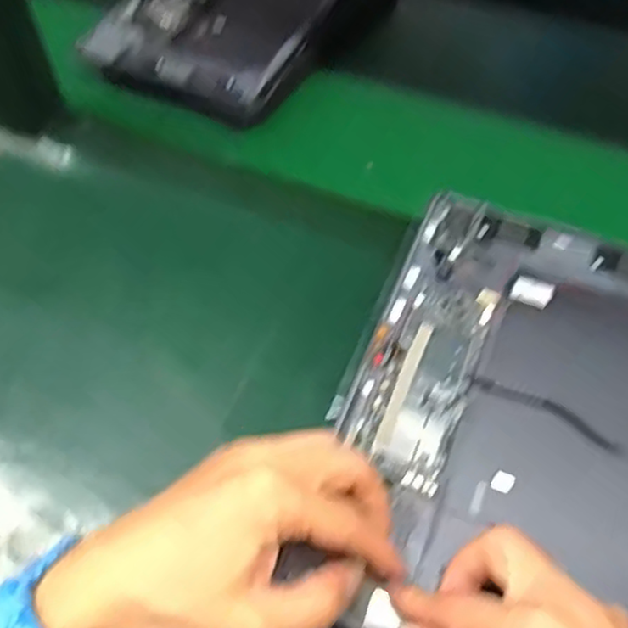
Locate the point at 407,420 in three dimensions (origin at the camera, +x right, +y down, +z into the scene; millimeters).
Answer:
(49, 55, 348)

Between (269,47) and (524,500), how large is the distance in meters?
0.394

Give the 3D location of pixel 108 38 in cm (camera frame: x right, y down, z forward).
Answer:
(-17.2, -23.0, 56.4)

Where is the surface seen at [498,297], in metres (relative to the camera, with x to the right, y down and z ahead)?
(0.106, -0.009, 0.382)

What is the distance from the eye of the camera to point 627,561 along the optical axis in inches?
12.09

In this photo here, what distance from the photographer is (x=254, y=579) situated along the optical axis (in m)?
0.254

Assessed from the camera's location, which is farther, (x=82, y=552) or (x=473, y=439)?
(x=473, y=439)

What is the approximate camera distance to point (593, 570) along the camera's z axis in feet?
1.008

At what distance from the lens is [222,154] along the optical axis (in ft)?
1.654

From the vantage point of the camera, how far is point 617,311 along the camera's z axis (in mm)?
378

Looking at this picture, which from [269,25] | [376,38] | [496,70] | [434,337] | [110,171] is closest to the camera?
[434,337]

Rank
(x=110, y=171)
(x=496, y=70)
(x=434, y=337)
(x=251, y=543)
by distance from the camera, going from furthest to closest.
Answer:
(x=496, y=70), (x=110, y=171), (x=434, y=337), (x=251, y=543)

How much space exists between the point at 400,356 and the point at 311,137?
220 millimetres

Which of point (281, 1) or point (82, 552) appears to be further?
point (281, 1)

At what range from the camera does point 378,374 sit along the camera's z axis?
0.362 meters

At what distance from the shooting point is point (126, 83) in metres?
0.529

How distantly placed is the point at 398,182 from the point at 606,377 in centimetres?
22.3

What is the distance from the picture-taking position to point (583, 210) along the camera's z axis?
0.533m

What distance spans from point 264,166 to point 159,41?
0.156m

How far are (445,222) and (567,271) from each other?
0.077 meters

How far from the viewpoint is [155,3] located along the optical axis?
1.905ft

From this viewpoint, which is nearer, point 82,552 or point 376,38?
point 82,552

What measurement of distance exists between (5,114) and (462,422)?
414 mm
